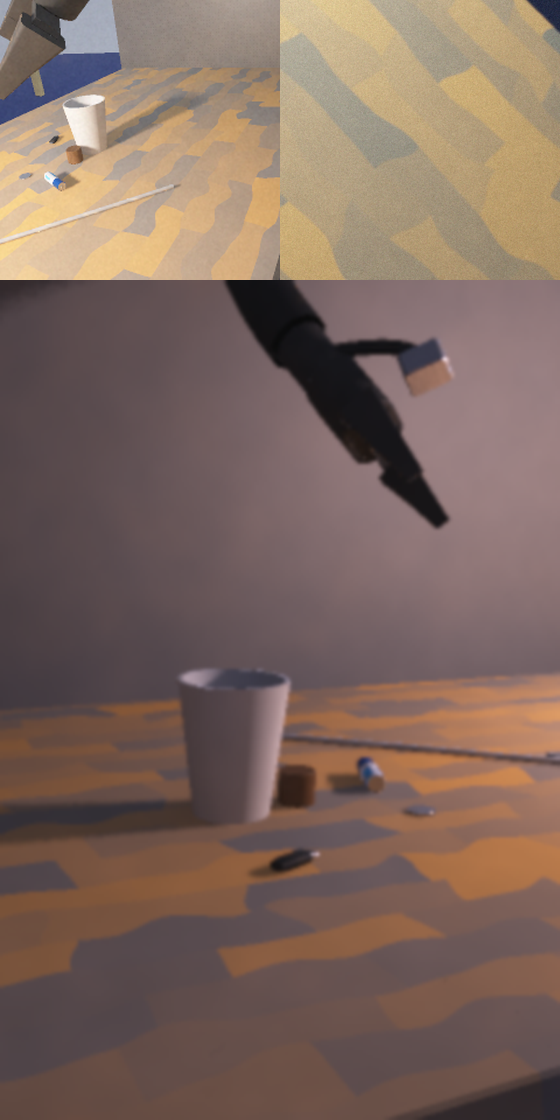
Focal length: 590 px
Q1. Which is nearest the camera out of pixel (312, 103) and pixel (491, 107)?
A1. Pixel (312, 103), I think.

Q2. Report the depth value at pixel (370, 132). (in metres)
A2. It's 0.388 m away.

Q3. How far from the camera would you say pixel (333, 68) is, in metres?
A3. Its depth is about 0.397 m.

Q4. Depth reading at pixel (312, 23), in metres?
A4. Its depth is about 0.406 m.

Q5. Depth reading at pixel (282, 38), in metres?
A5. Around 0.388 m.

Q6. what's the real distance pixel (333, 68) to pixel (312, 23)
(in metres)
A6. Approximately 0.037 m.

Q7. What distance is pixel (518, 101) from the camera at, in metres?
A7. Approximately 0.469 m.

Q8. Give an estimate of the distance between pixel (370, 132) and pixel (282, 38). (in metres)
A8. It's about 0.087 m.

